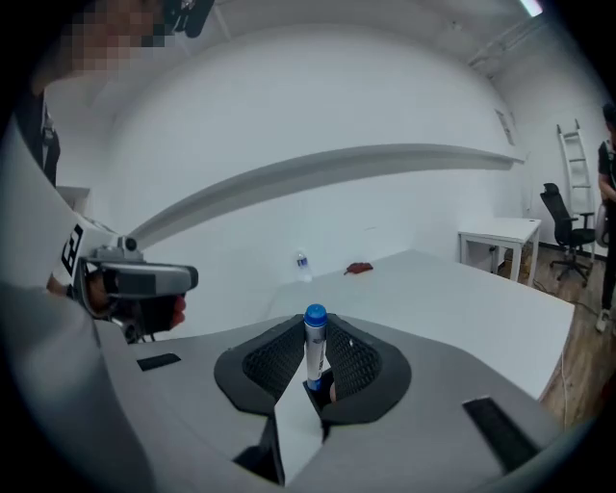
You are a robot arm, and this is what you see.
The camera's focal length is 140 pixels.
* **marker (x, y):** column 315, row 346
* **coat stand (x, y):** Coat stand not found.
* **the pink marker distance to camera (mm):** No pink marker in view.
